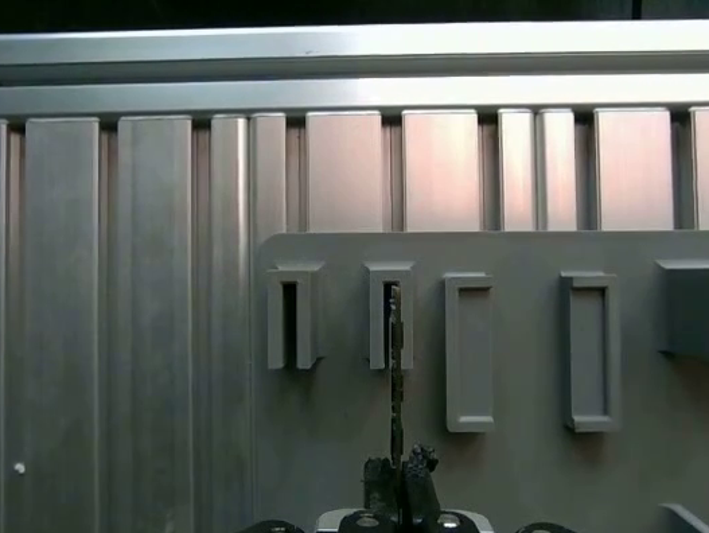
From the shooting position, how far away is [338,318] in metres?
0.213

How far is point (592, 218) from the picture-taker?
219 mm

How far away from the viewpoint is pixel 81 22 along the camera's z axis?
1.082 meters

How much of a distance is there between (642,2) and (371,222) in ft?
3.702

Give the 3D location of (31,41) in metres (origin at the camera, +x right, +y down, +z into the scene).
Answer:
(-0.137, -0.096, 0.222)

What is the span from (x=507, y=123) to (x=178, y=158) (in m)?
0.138

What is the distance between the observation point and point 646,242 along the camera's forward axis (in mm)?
211

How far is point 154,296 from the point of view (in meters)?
0.221

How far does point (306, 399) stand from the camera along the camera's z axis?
0.214 m

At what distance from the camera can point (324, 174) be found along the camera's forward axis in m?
0.219

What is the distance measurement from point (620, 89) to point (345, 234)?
12.9cm

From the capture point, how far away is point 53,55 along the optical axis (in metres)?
0.222

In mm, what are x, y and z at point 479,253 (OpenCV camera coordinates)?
(50, -5, 212)

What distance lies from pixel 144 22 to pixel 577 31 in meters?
1.086

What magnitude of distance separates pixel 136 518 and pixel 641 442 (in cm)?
20.6

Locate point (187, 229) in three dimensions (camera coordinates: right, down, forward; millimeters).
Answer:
(-69, -15, 221)

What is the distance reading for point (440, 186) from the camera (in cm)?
21.8

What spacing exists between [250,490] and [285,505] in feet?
0.052
